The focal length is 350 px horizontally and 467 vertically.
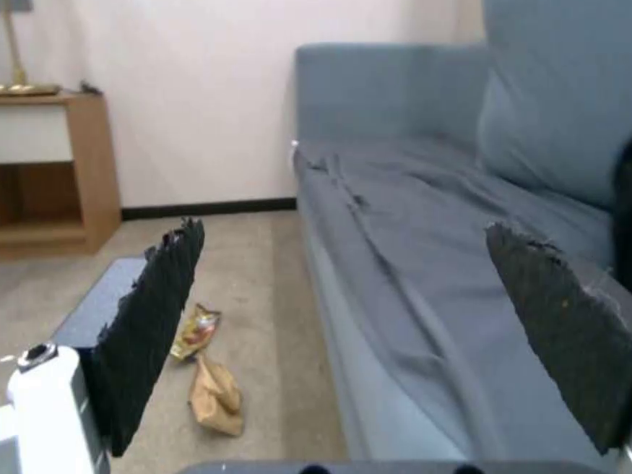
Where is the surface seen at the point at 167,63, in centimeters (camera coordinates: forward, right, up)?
(153.6, -65.1, 57.1)

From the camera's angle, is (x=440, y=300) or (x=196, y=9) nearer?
(x=440, y=300)

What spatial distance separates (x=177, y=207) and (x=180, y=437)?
1.14m

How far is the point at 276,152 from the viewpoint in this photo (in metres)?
1.69

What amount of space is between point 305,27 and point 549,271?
164.2 cm

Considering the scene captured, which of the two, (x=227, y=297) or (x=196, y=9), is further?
(x=196, y=9)

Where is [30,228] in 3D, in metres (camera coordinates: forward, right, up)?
(1.377, -1.116, 0.025)

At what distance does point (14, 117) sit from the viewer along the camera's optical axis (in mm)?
1195

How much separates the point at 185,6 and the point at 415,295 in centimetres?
150.4

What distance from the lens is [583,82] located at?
69.4 cm

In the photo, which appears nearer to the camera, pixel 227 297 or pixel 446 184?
pixel 446 184

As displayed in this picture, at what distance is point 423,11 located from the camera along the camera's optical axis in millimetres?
1614

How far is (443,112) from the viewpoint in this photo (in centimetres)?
149.9

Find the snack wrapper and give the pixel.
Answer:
(197, 330)

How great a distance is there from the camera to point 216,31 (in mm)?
1532

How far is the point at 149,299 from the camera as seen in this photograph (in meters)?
0.09

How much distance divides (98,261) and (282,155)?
2.746 ft

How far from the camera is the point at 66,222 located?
1411mm
